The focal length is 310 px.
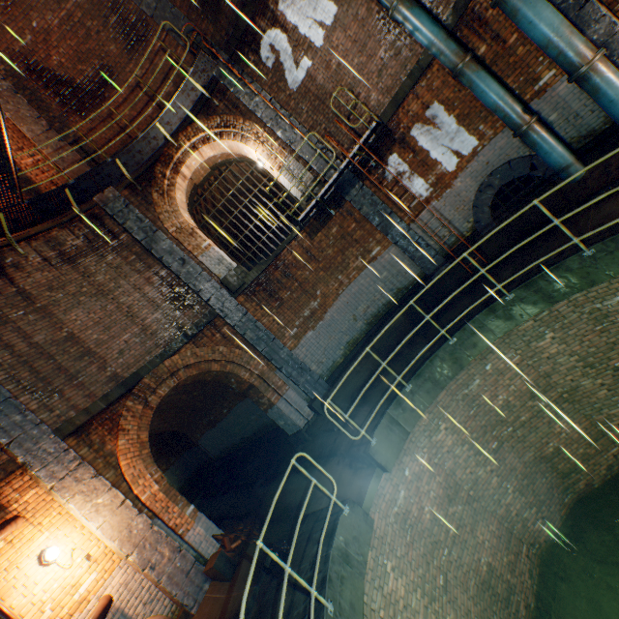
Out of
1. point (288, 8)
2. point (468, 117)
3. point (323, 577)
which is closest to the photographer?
point (323, 577)

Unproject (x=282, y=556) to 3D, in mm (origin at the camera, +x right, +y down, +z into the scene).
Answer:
(-495, 4600, 5762)

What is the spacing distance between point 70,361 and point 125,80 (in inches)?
350

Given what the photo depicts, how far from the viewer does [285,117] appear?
372 inches

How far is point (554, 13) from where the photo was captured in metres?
5.73

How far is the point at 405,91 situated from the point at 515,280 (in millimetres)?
5651

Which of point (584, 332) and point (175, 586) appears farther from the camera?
point (584, 332)

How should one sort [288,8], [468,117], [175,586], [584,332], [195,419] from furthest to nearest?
[195,419] > [288,8] > [468,117] > [584,332] > [175,586]

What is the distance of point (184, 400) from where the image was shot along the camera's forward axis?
43.9ft

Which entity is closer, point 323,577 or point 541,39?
point 323,577

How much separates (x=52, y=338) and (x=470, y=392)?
10137 mm

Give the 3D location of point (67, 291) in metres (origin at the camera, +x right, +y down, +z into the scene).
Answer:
(-6.51, -0.48, 8.31)

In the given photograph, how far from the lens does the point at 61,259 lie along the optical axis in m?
8.63

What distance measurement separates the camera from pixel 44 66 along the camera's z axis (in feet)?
30.3

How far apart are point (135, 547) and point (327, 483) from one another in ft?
12.8

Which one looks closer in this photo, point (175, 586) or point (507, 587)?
point (175, 586)

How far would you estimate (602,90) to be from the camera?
232 inches

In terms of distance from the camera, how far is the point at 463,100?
25.3ft

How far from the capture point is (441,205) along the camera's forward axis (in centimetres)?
916

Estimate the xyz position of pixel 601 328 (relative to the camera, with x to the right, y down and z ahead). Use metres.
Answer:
(5.84, 0.38, 6.20)

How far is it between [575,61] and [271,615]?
1103 cm

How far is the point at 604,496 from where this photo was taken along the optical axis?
24.0ft

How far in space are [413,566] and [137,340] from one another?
324 inches
